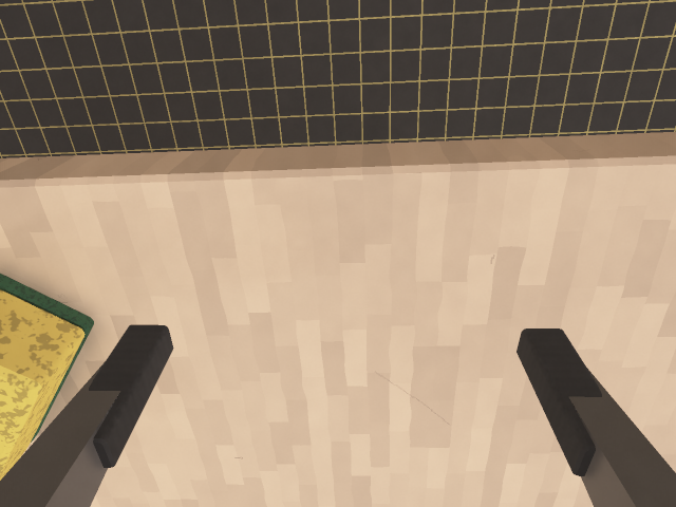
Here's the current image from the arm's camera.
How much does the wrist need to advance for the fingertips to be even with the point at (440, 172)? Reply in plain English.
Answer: Estimated 5.6 centimeters.
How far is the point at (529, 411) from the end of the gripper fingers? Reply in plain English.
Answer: 13.1 centimeters, roughly.
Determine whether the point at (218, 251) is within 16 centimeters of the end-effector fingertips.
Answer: yes
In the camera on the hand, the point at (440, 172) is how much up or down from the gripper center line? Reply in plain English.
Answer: A correction of 2.1 centimeters up.
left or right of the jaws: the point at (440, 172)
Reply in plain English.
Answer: Right, judging by the image.
